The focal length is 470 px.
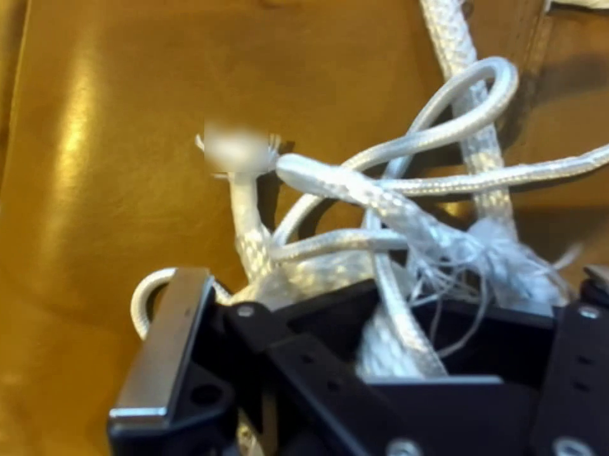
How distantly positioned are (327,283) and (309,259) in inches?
0.52

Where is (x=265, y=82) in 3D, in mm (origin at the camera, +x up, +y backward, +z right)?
(65, -206, -17)

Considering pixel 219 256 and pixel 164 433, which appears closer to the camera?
pixel 164 433

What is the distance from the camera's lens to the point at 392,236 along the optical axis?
0.15 m

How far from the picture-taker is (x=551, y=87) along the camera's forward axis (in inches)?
7.25

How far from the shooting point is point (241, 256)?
0.628ft

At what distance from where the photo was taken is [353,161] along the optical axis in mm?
186

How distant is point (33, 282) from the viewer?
0.22 m

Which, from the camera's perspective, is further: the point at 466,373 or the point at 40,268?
the point at 40,268

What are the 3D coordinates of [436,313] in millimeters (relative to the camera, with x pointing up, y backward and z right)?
(-24, -134, 38)

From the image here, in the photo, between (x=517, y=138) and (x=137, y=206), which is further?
(x=137, y=206)

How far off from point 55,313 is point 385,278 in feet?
0.54

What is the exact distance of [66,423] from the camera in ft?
0.71

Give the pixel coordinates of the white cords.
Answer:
[384,201]

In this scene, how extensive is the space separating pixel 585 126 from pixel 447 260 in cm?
8.7

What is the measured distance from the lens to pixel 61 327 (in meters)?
0.22

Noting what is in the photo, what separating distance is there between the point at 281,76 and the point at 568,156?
0.395ft

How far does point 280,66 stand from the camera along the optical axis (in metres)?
0.20
